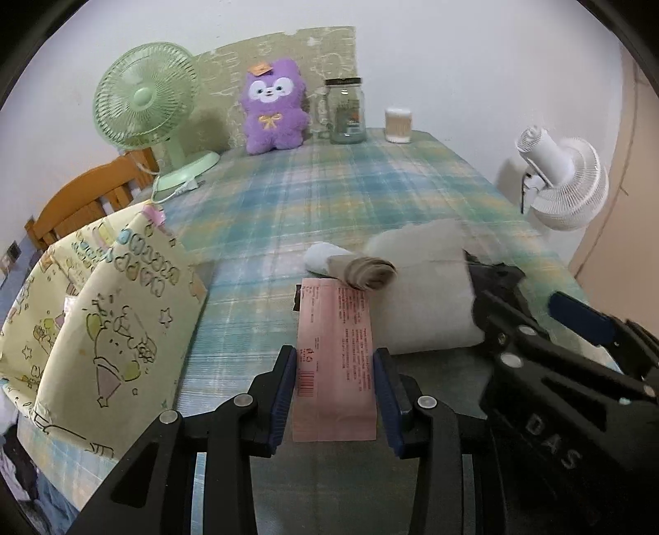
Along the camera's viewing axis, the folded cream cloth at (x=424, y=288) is 14 centimetres out.
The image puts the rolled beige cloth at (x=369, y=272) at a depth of 13 centimetres.
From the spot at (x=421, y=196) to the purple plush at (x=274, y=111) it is 34 centimetres.
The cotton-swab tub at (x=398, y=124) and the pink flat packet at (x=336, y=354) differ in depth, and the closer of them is the pink flat packet.
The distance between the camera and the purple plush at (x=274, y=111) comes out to 40 centimetres.
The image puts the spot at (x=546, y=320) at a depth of 15 centimetres.
